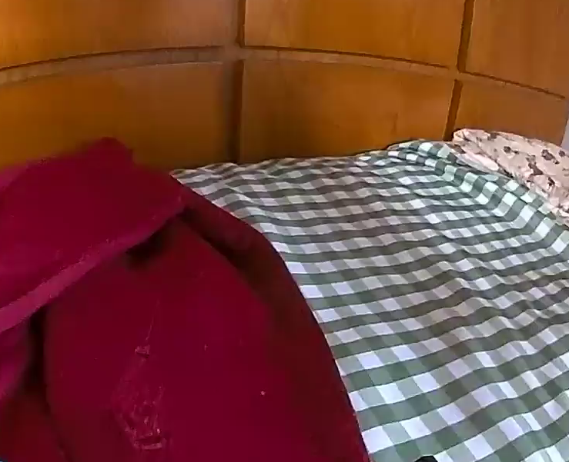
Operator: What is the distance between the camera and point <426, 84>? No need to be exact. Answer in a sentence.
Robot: The camera is 751 millimetres from point <426, 84>.
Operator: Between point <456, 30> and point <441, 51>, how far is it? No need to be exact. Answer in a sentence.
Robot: That's roughly 52 millimetres.
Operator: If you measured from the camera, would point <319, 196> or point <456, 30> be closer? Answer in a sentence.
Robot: It looks like point <319, 196> is nearer.
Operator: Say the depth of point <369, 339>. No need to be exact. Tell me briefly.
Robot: Estimated at 331 millimetres.
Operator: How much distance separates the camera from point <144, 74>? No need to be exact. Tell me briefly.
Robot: 562 millimetres, roughly.
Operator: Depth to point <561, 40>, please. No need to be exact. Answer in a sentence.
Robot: It's 835 millimetres away.
